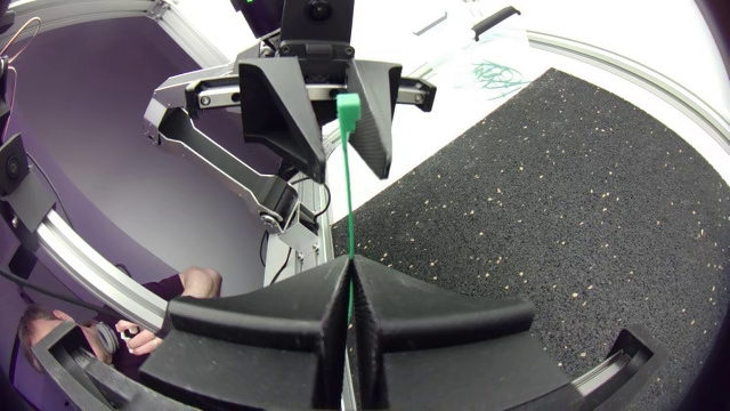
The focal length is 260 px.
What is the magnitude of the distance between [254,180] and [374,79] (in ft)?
1.18

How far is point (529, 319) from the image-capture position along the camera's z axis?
3.7 cm

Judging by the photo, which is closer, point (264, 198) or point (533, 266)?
point (533, 266)

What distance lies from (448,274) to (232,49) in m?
0.78

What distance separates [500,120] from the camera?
402 millimetres

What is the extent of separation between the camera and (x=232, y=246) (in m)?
1.50

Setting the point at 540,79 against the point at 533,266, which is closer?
the point at 533,266

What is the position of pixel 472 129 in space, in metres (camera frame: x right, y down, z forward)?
(0.219, -0.117, 0.436)

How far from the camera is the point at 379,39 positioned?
671mm

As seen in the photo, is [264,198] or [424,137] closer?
[264,198]

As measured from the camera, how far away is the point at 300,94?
0.356ft

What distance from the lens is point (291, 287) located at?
6.1 cm

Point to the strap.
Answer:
(349, 198)

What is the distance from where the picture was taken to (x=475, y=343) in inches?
1.46

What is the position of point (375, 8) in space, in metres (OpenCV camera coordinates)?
(0.062, -0.532, 0.613)

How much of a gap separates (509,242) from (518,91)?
32.4 centimetres

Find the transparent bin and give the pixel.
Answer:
(491, 70)

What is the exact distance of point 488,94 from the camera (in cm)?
48.2

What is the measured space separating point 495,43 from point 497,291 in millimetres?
514
